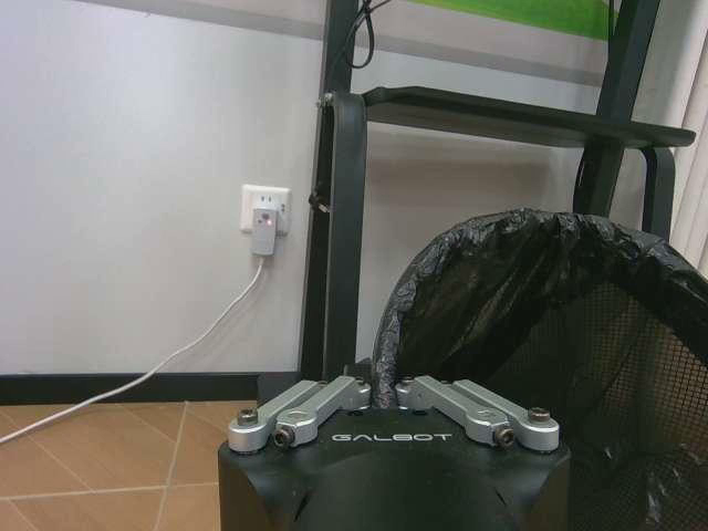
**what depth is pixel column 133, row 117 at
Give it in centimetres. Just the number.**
72.8

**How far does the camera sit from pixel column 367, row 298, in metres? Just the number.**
0.904

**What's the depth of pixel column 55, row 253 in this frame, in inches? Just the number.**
29.9

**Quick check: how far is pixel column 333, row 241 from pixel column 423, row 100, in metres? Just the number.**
0.204

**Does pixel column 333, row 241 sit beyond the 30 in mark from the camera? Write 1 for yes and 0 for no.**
0

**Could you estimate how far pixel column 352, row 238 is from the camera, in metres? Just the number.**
0.564

